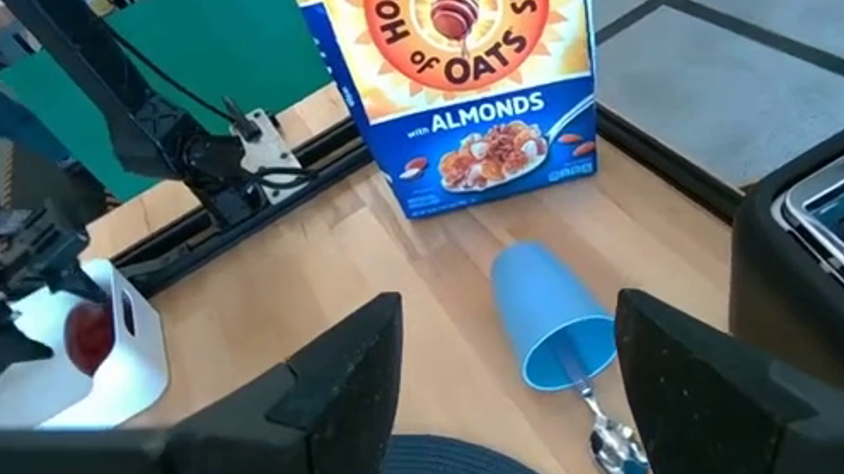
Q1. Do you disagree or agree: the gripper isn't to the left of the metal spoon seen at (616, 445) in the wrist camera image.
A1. Disagree

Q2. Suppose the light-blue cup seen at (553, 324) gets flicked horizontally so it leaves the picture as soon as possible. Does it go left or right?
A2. Right

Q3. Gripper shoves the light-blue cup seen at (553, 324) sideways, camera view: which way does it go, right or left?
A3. Right

